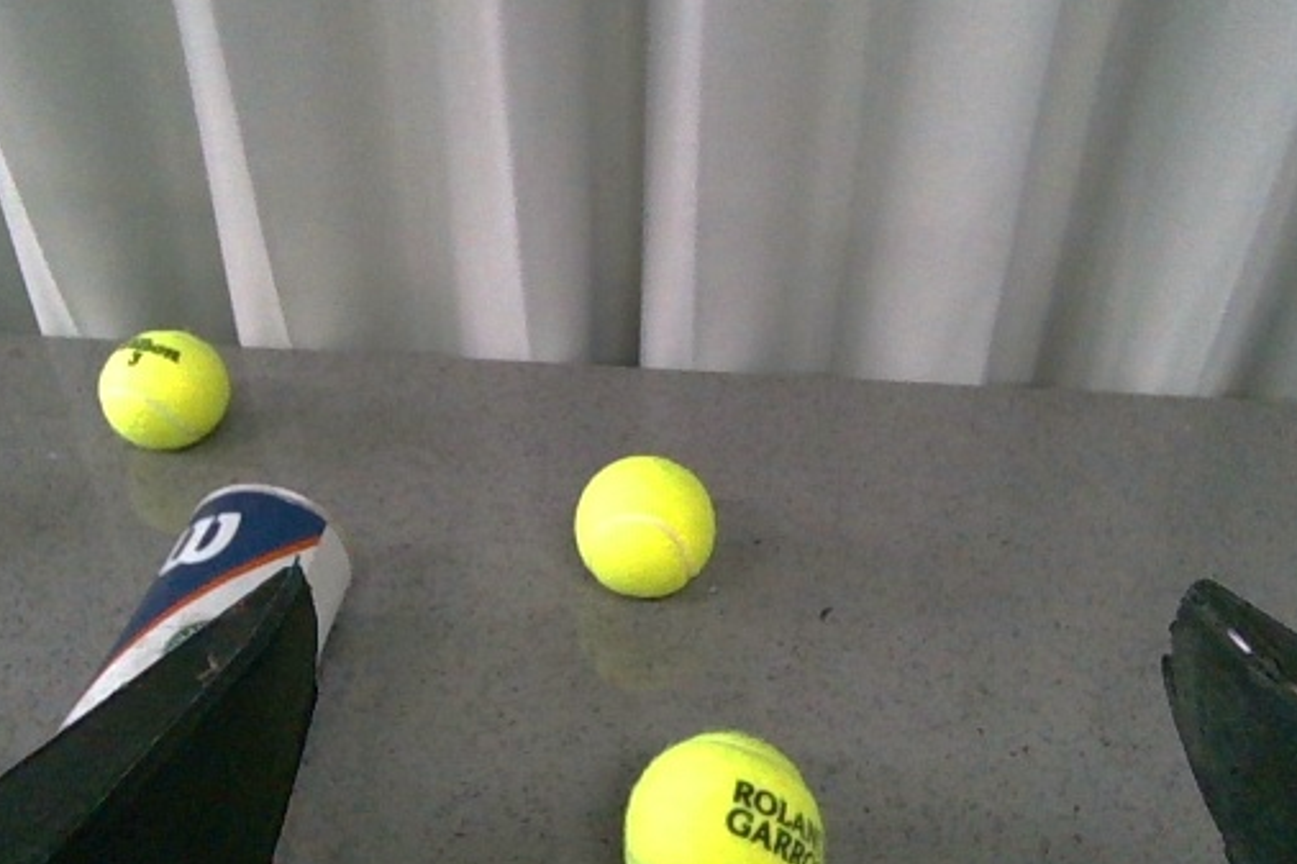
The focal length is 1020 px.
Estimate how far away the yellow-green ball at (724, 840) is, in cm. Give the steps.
True size ≈ 6.6 cm
Endpoints: (626, 840), (824, 840)
Size in the image = 824 − 626 = 198 px
Depth = focal length × true size ÷ size in the image = 1020 × 6.6 ÷ 198 = 34.0 cm
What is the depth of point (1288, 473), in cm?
60.3
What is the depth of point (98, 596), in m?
0.49
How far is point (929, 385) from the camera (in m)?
0.68
